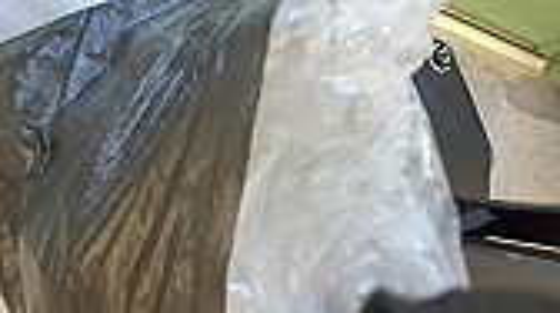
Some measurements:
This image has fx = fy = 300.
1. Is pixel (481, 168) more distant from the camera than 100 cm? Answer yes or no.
No.
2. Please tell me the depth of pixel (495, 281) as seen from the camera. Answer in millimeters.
About 159 mm from the camera.
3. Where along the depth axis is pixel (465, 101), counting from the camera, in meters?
Around 0.583 m.
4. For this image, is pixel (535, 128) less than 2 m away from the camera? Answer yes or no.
Yes.
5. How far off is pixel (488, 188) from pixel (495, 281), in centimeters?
I get 48.1 cm.
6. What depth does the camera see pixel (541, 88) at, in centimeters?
About 125.6 cm from the camera.
